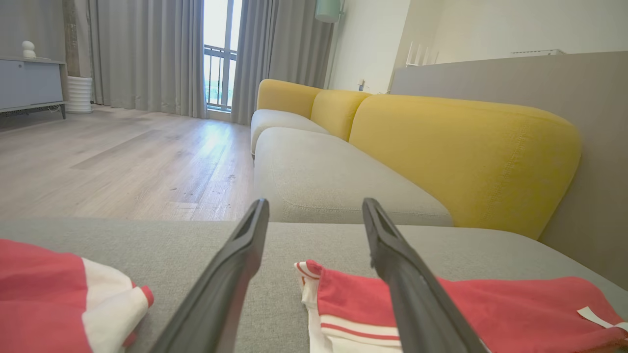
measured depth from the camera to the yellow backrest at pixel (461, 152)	0.76 metres
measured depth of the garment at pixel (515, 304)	0.26 metres
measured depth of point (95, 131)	1.88 metres
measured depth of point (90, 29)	2.63 metres
